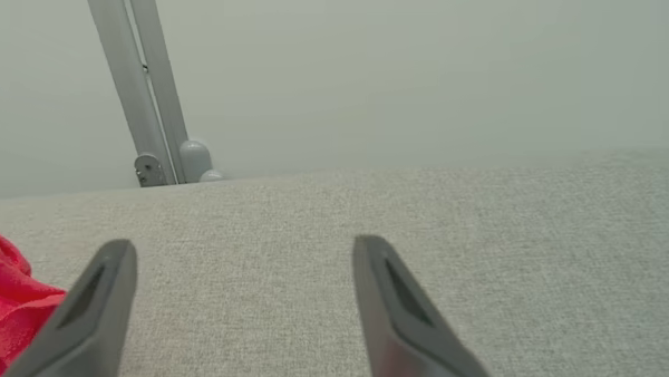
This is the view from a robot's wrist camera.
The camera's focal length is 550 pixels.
Report the point-to-point distance between point (x=47, y=32) and the grey tabletop at (x=624, y=311).
[A] 95.2 inches
[B] 24.2 inches
[C] 47.9 inches
[D] 188.9 inches
[B]
Tell me how far it is between point (x=235, y=202) and point (x=128, y=154).
[A] 9.6 inches
[B] 6.1 inches
[C] 15.2 inches
[C]
Which one is farther, camera-wise: point (x=235, y=202) or point (x=475, y=80)?
[A] point (x=235, y=202)
[B] point (x=475, y=80)
[B]
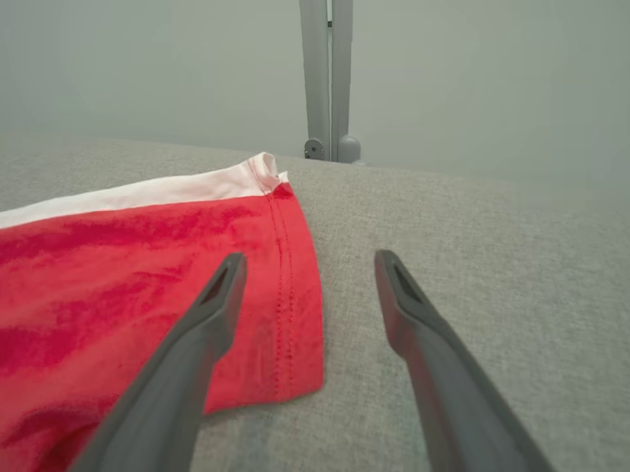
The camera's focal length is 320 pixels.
Report the point-to-point distance between point (x=158, y=85) and the stitched leg hem at (x=291, y=271).
[A] 11.0 inches
[B] 23.9 inches
[B]
Tell me how far it is between point (x=147, y=99) and point (x=163, y=167).
[A] 32.7 inches
[B] 106.8 inches
[C] 18.1 inches
[D] 59.1 inches
[C]
Which one is farther, camera-wise: point (x=37, y=263) or point (x=453, y=432)?
[A] point (x=453, y=432)
[B] point (x=37, y=263)
[B]
